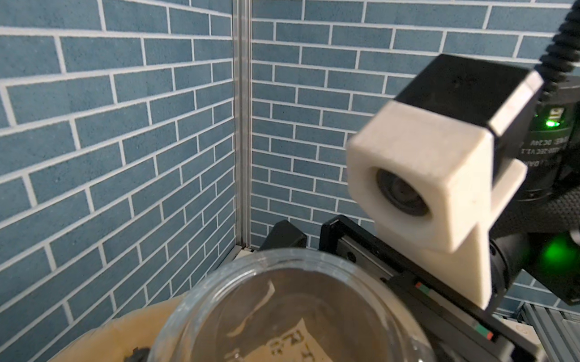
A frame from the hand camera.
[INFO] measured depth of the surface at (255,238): 910 mm
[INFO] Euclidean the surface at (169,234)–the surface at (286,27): 487 mm
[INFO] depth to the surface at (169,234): 580 mm
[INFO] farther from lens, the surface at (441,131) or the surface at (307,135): The surface at (307,135)
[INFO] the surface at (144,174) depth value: 488 mm
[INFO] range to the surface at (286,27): 679 mm
